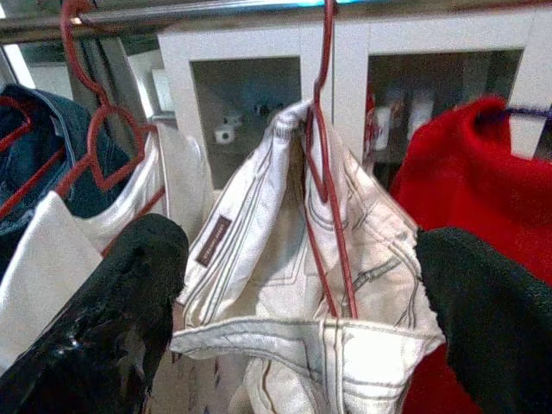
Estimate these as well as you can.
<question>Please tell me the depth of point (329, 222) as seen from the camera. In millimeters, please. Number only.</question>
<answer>277</answer>
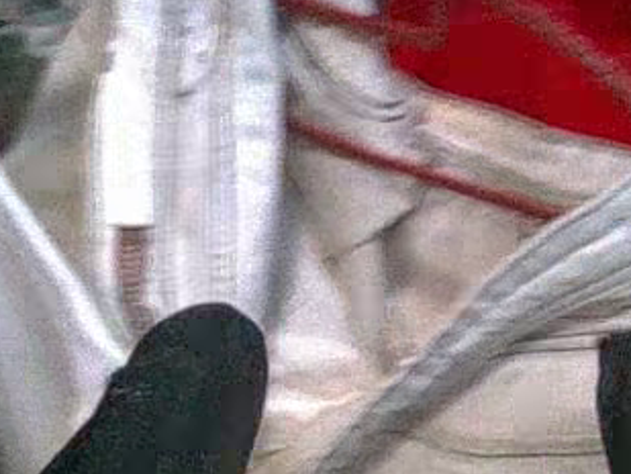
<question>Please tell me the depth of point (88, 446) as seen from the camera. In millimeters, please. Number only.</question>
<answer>71</answer>
